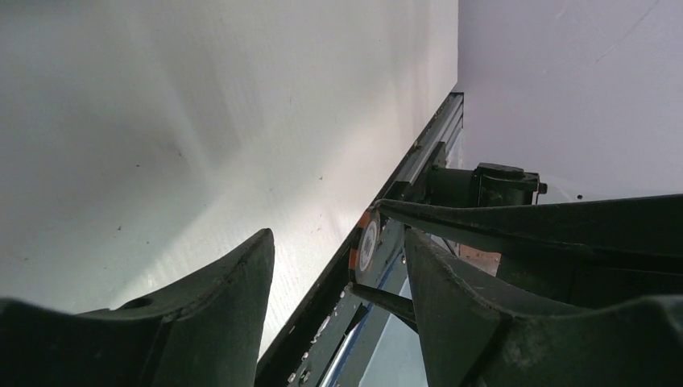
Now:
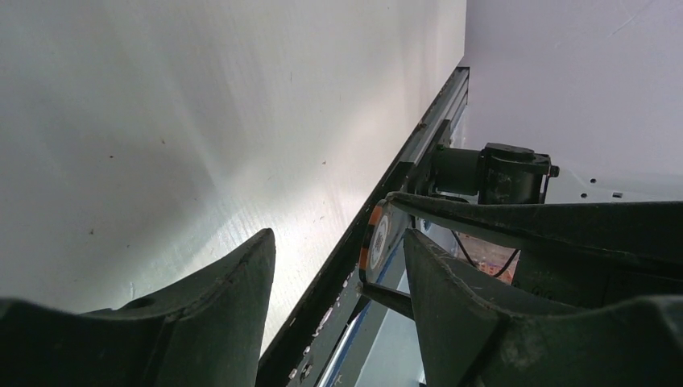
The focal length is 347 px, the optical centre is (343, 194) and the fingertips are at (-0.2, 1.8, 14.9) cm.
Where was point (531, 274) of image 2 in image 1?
[510, 276]
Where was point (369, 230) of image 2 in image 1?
[358, 232]
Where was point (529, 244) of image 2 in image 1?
[505, 245]
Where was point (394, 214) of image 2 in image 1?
[385, 224]
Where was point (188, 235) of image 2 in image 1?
[198, 237]
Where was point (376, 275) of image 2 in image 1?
[371, 281]
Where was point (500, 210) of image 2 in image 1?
[475, 212]
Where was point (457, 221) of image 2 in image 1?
[437, 223]
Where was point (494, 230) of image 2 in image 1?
[472, 231]
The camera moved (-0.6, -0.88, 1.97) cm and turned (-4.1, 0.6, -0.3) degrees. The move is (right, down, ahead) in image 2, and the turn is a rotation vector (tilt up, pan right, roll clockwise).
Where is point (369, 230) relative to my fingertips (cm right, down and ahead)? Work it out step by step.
Same point in image 1: (358, 232)
Lens distortion: small
Corrected for the turn = (358, 232) rotated by (4.1, -0.6, 0.3) degrees = (354, 207)
Disparity in y = 207 - 230 = -23 px
Pixels from centre = 207 - 194 = 13 px
Depth = (focal length * move down - pixels from centre * move ahead) / disparity = (347 * (-0.88) - 13 * 1.97) / (-23) = (-305.36 - 25.61) / (-23) = -330.97 / (-23) = 14.4 cm
Right of the camera = (x - centre x) * depth / focal length = (369 - 343) * 14.4 / 347 = 1.1 cm
Down from the camera = (y - centre y) * depth / focal length = (230 - 194) * 14.4 / 347 = 1.5 cm
Offset = (right, down, depth) - fingertips = (1.1, 1.5, 14.4) - (-0.2, 1.8, 14.9) = (1.3, -0.3, -0.5) cm
Would closing now pinch that exact spot? yes
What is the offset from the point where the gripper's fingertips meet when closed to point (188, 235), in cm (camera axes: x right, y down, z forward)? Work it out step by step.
Same point in image 1: (198, 237)
Lens distortion: small
Corrected for the turn = (198, 237) rotated by (4.1, -0.6, 0.3) degrees = (194, 211)
Disparity in y = 211 - 235 = -24 px
Pixels from centre = 211 - 194 = 17 px
Depth = (focal length * move down - pixels from centre * move ahead) / disparity = (347 * (-0.88) - 17 * 1.97) / (-24) = (-305.36 - 33.49) / (-24) = -338.85 / (-24) = 14.1 cm
Right of the camera = (x - centre x) * depth / focal length = (188 - 343) * 14.1 / 347 = -6.3 cm
Down from the camera = (y - centre y) * depth / focal length = (235 - 194) * 14.1 / 347 = 1.7 cm
Offset = (right, down, depth) - fingertips = (-6.3, 1.7, 14.1) - (-0.2, 1.8, 14.9) = (-6.1, -0.1, -0.8) cm
Would closing now pinch that exact spot? no
